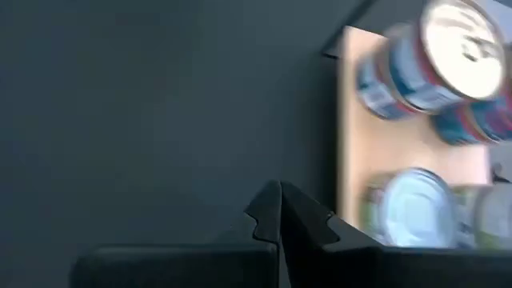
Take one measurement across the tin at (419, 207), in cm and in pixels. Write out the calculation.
Physical size ≈ 8.4 cm
Edges: (362, 206), (455, 208)
Size in pixels = √((455 − 362)² + (208 − 206)²) = 93 px
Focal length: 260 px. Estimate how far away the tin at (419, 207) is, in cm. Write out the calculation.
Depth = focal length × physical size / size in pixels = 260 × 8.4 / 93 = 23.5 cm
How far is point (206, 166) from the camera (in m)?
0.247
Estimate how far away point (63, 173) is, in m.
0.211
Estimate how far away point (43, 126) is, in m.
0.213
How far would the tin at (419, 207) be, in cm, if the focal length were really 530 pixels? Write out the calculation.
Depth = focal length × physical size / size in pixels = 530 × 8.4 / 93 = 47.9 cm
